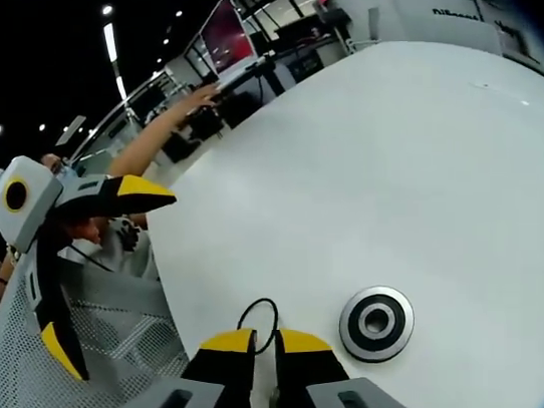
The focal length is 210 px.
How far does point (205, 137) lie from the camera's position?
135.90 inches

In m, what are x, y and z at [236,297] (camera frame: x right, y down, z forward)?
(-0.029, 0.077, 0.162)

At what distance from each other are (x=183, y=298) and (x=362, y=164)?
0.747ft

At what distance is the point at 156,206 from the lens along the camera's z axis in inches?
5.50

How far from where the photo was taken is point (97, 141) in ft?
11.761

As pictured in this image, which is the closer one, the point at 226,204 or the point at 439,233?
the point at 439,233

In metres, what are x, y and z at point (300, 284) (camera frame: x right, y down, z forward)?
(0.021, 0.057, 0.144)

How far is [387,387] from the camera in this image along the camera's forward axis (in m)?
0.069

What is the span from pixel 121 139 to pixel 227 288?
17.368 ft

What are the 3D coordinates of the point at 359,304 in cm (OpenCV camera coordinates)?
(4.8, 5.3, 9.8)

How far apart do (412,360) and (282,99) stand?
21.44 inches

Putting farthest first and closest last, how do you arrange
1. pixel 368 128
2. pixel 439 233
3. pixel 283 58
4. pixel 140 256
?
pixel 283 58 → pixel 140 256 → pixel 368 128 → pixel 439 233

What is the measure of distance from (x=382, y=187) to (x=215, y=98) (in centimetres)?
44.5

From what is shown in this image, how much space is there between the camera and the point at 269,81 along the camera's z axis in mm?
623

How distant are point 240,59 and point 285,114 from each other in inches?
12.00

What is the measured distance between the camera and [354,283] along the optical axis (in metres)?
0.126

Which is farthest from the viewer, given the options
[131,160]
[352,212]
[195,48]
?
[195,48]

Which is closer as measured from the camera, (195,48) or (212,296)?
(212,296)

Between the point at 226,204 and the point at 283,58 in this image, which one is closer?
the point at 226,204

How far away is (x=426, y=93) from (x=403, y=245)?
0.935 ft

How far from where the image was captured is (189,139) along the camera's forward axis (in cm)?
350.6

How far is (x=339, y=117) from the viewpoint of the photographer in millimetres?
290

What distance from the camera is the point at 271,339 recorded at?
0.122 meters
